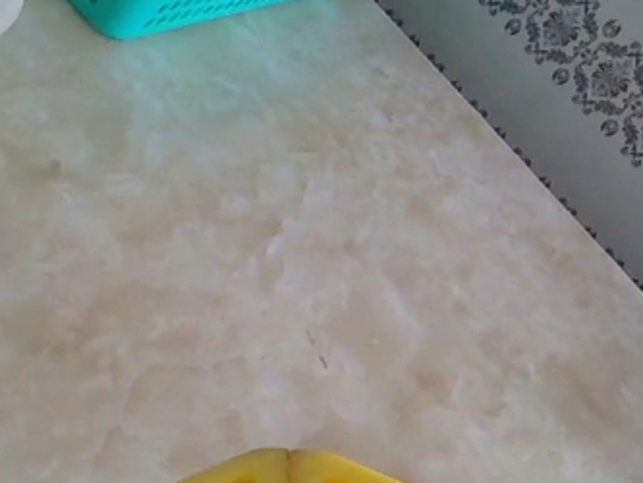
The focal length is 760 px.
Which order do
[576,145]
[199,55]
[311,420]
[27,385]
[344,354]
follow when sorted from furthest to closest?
[576,145] → [199,55] → [344,354] → [311,420] → [27,385]

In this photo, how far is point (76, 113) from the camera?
365 mm

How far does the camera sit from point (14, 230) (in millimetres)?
307

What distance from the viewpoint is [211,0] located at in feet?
1.421

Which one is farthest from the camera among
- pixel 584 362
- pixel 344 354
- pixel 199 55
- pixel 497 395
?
pixel 584 362

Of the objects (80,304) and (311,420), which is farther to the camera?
(311,420)

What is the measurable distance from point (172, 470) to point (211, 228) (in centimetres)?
12.6

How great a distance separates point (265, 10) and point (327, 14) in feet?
0.222

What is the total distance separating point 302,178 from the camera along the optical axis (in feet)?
1.439

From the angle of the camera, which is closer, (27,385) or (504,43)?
(27,385)

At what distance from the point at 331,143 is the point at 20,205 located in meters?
0.214

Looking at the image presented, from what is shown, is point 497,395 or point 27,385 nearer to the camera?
point 27,385

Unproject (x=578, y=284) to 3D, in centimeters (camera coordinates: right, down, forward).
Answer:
(18.2, 3.0, 54.9)

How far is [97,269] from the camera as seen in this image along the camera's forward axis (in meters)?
0.320

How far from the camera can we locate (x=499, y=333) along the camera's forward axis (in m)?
0.460

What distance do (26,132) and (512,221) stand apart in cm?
34.5

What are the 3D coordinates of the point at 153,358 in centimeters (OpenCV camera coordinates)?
(-6.9, 4.8, 31.1)

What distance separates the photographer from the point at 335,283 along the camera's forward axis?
401 millimetres

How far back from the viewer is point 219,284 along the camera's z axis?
1.164 ft

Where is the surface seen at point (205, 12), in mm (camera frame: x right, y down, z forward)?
(-70, -137, 448)

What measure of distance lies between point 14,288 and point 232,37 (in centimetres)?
25.1

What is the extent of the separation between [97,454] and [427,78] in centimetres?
42.9

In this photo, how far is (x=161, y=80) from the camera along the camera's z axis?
1.369 feet
